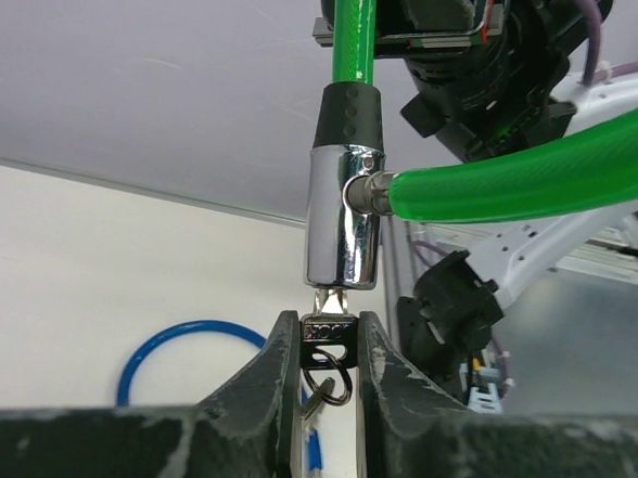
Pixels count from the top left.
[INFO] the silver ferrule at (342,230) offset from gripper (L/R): 3 millimeters right
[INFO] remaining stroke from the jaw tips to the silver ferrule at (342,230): 8 millimeters
